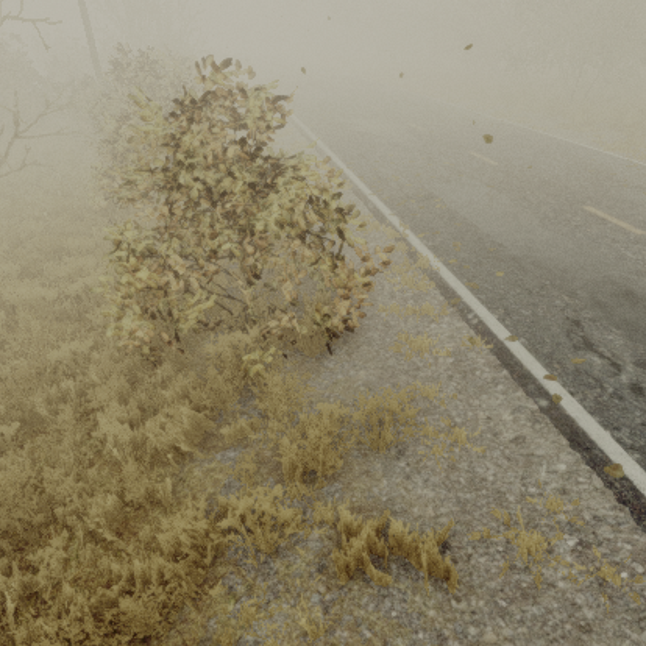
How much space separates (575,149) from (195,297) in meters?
13.1

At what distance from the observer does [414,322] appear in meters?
6.99

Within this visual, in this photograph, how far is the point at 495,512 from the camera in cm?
430

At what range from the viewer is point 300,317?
7.17m

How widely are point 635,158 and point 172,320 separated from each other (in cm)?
1400

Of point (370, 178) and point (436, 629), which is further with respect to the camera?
point (370, 178)

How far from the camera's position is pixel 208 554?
3994 mm

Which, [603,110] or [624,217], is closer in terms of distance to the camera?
[624,217]

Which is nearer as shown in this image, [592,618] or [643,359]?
[592,618]

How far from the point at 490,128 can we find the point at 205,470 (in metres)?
16.2

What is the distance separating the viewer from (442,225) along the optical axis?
31.3 ft

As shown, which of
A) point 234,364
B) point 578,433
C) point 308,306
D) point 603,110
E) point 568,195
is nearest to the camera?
point 578,433

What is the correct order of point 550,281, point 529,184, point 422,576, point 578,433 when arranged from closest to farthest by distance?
1. point 422,576
2. point 578,433
3. point 550,281
4. point 529,184

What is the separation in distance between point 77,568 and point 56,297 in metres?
4.89

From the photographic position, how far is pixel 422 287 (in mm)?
7622

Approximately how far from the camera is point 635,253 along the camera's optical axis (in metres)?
8.05

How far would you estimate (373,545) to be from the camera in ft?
13.0

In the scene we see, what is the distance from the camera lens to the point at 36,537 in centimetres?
424

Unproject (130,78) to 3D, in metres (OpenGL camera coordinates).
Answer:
(-5.10, 6.46, -12.69)

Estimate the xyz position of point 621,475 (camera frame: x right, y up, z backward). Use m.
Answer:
(2.56, -1.30, -4.50)

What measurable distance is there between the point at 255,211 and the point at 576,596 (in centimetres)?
426

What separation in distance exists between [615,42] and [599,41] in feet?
2.07

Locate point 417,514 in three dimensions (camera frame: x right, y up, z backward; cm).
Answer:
(79, -161, -435)
